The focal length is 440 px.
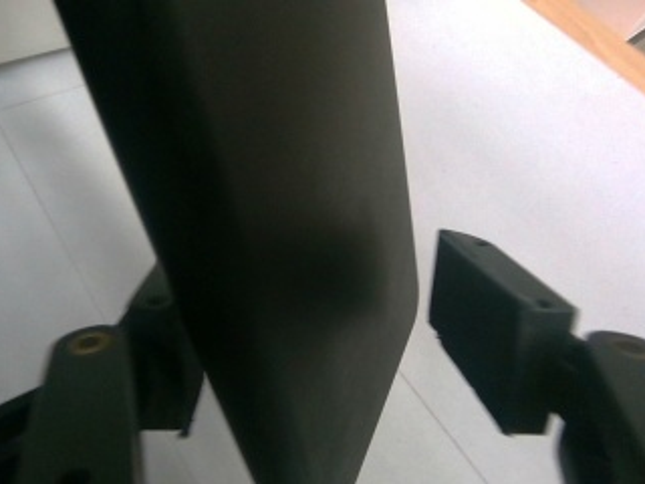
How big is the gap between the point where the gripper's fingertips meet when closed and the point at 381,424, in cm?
9.9

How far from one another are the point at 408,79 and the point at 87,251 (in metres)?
0.222

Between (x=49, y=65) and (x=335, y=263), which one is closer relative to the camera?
(x=335, y=263)

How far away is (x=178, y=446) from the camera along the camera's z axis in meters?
0.158

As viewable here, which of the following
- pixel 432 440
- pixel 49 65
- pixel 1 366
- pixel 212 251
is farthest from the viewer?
pixel 49 65

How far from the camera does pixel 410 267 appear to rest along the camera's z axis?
12.0 cm

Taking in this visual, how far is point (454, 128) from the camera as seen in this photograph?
11.03 inches

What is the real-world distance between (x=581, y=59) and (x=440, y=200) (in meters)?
0.207

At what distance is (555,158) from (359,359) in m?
0.247

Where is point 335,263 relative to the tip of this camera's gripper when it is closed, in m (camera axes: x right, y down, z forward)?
(0.003, -0.003, -0.044)

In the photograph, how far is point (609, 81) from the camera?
0.345 meters

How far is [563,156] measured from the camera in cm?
29.0

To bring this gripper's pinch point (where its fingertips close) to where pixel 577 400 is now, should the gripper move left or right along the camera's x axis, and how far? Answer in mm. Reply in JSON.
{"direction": "right", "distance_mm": 39}

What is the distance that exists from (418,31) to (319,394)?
12.23 inches

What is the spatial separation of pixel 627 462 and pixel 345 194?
4.9 cm

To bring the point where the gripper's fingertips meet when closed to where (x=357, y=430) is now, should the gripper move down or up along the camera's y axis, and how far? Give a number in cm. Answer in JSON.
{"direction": "down", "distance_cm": 3.5}

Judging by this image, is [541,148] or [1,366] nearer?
[1,366]

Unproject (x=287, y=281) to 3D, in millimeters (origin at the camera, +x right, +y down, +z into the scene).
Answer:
(-6, 6, 68)

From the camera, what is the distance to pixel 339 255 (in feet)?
0.232

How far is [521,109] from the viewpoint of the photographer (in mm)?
304

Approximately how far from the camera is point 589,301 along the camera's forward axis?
0.776 ft

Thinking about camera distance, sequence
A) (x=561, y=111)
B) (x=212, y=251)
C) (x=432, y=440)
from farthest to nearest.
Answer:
(x=561, y=111), (x=432, y=440), (x=212, y=251)

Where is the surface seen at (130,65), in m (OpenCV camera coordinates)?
(-0.020, -0.018, 0.044)

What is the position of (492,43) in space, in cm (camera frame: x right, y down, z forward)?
(12.6, -14.9, 33.7)

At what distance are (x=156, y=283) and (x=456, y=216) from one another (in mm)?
197

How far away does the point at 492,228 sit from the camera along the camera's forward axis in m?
0.246

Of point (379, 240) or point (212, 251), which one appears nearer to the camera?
point (212, 251)
